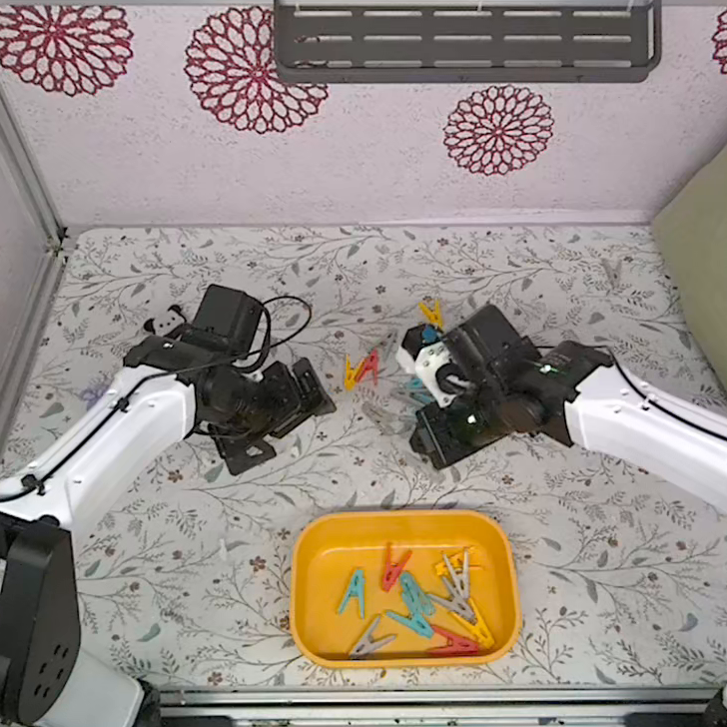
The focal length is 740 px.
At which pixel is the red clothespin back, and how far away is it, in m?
(395, 566), 0.873 m
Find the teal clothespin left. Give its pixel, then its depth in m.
(357, 586), 0.854 m
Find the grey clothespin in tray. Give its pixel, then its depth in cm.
(363, 646), 81.6 cm
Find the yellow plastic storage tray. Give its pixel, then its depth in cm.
(369, 589), 86.1 cm
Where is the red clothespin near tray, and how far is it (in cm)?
(453, 645), 81.8 cm
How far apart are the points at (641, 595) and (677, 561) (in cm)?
6.5
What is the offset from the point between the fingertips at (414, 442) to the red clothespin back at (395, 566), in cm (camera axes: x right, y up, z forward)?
-2.2, -14.8, 1.0
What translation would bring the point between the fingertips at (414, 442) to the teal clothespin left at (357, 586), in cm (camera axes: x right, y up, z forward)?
-6.7, -16.4, -0.9
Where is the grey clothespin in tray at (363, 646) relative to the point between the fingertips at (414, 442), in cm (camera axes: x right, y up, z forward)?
-5.9, -21.5, -4.7
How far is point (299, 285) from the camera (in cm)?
116.9
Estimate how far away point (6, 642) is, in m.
0.435
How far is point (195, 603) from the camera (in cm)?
86.0
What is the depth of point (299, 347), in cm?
108.9
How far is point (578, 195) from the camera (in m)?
1.250
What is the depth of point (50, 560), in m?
0.432
